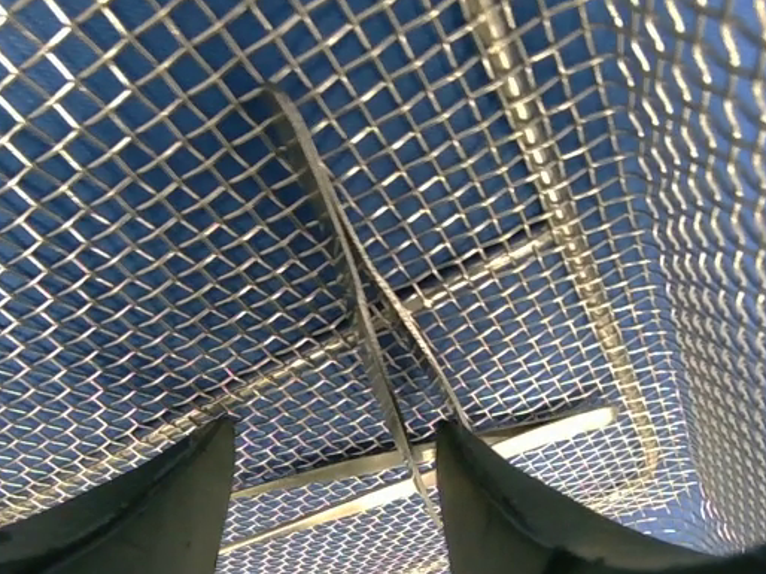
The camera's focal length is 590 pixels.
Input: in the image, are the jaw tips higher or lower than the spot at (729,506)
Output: Higher
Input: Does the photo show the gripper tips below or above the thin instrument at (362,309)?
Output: Below
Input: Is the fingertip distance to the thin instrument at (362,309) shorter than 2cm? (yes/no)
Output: No
